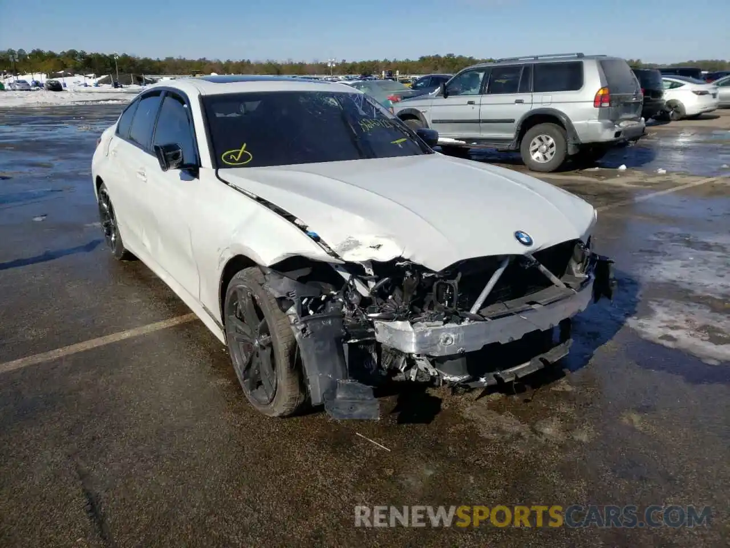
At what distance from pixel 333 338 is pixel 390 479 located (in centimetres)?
70

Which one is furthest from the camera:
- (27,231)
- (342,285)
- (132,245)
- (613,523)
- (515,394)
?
(27,231)

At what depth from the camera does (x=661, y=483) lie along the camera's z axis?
105 inches

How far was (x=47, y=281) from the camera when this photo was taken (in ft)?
17.3

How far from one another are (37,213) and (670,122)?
21.2m

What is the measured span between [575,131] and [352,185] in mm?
8536

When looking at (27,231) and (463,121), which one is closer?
(27,231)

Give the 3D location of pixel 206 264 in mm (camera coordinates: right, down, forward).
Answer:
(-925, -58, 3424)

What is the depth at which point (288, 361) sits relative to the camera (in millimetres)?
2873

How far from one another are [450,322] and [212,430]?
4.58ft

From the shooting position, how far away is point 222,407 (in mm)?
3307

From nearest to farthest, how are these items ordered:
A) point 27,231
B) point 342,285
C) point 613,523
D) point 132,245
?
point 613,523 → point 342,285 → point 132,245 → point 27,231

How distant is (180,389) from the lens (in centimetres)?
350

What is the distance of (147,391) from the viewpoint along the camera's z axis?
11.4 feet

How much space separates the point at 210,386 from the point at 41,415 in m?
0.91

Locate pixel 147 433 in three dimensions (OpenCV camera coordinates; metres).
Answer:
(-1.13, 0.83, 3.05)

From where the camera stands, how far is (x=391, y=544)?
92.6 inches

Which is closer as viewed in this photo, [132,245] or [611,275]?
[611,275]

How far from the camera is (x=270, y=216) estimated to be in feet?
9.69

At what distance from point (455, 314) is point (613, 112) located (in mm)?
9283

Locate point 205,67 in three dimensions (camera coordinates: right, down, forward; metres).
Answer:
(-21.71, -28.08, 79.81)

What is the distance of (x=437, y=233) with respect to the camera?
2773 mm

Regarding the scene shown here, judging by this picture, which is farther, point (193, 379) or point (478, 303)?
point (193, 379)
